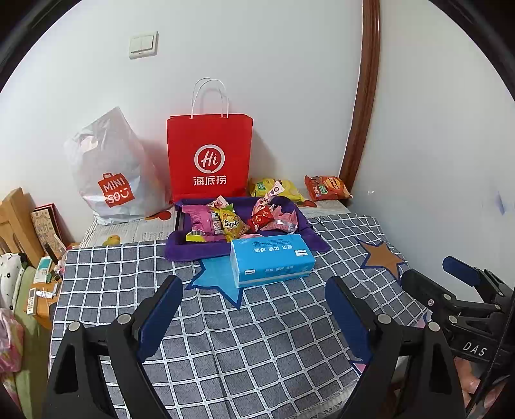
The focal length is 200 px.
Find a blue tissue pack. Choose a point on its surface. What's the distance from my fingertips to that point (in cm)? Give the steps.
Where the fingertips would meet: at (253, 275), depth ≈ 13.1 cm
Blue tissue pack: at (260, 261), depth ≈ 36.0 cm
Forward = object depth - fingertip depth = 36.0 - 13.1 = 22.9 cm
Right of the fingertips ≈ 1.2 cm
Down from the fingertips ≈ 3.3 cm
Total distance = √(forward² + right² + down²) = √(22.9² + 1.2² + 3.3²) = 23.2 cm
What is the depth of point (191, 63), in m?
0.418
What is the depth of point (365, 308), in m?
0.078
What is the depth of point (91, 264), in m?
0.339
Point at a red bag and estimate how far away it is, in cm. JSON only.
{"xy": [208, 147], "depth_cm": 49.4}
